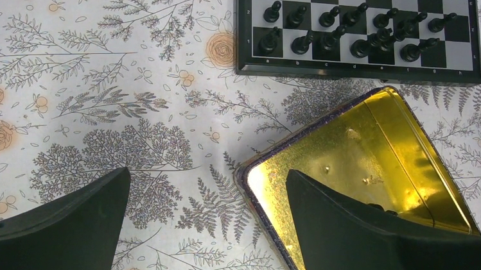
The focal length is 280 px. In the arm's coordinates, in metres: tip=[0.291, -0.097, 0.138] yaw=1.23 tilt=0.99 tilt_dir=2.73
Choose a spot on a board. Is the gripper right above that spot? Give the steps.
Board: at (447, 66)
Going straight down, the gripper lands at: (195, 173)
Error right in the picture ≈ 0.278 m
Error up in the picture ≈ 0.121 m
Picture right, in the arm's axes = (cos(yaw), sin(yaw)) = (cos(1.23), sin(1.23)) = (0.334, 0.942)
Picture up, in the arm's axes = (-sin(yaw), cos(yaw)) = (-0.942, 0.334)
Move = error right × picture right + error up × picture up = 0.278 × (0.334, 0.942) + 0.121 × (-0.942, 0.334) = (-0.021, 0.302) m
Target = tip + move = (0.291, -0.097) + (-0.021, 0.302) = (0.270, 0.205) m
Length of the move = √((-0.021)² + 0.302²) = 0.303 m
Lined up (within 0.02 m)? 0.303 ≥ 0.02, so no
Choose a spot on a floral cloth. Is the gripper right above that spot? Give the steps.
Floral cloth: at (92, 86)
Going straight down, the gripper lands at: (195, 173)
Error right in the picture ≈ -0.105 m
Error up in the picture ≈ 0.086 m
Picture right, in the arm's axes = (cos(yaw), sin(yaw)) = (cos(1.23), sin(1.23)) = (0.334, 0.942)
Picture up, in the arm's axes = (-sin(yaw), cos(yaw)) = (-0.942, 0.334)
Move = error right × picture right + error up × picture up = -0.105 × (0.334, 0.942) + 0.086 × (-0.942, 0.334) = (-0.116, -0.070) m
Target = tip + move = (0.291, -0.097) + (-0.116, -0.070) = (0.175, -0.167) m
Length of the move = √((-0.116)² + (-0.070)²) = 0.135 m
Lined up (within 0.02 m)? 0.135 ≥ 0.02, so no
